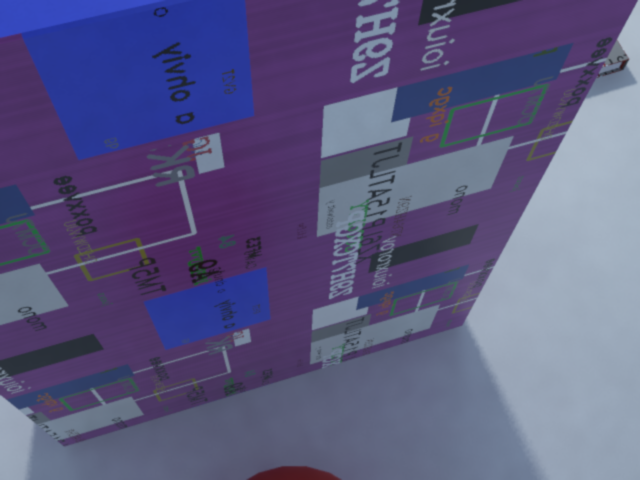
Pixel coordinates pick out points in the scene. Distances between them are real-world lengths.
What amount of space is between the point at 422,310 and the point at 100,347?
15.6 cm

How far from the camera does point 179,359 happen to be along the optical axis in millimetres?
351

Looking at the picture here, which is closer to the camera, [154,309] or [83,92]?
[83,92]

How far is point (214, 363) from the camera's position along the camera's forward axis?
37.0 centimetres

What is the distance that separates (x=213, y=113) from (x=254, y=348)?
18.5 centimetres

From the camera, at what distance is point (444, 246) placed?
1.085ft

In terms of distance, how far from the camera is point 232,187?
23.6 centimetres

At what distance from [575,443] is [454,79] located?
262mm

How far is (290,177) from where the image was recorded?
0.793ft

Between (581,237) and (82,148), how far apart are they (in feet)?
1.11

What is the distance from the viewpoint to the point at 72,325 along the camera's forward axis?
286 millimetres

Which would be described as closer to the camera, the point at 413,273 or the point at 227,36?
the point at 227,36

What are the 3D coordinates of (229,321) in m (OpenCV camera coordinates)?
(-0.036, 0.032, 0.330)

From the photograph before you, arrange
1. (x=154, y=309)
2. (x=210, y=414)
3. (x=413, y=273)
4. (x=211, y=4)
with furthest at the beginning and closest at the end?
(x=210, y=414)
(x=413, y=273)
(x=154, y=309)
(x=211, y=4)

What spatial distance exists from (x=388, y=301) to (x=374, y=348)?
0.07 metres

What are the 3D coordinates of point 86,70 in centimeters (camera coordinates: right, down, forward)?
(-4.8, -3.5, 17.4)

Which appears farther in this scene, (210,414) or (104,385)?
(210,414)

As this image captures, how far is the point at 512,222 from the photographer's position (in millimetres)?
331

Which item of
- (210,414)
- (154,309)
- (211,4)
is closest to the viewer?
(211,4)

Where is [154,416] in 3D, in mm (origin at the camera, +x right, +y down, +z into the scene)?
(-82, 87, 414)

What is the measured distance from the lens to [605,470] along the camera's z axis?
41.4cm

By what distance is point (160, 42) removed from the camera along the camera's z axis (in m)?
0.17

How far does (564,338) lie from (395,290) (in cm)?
13.2
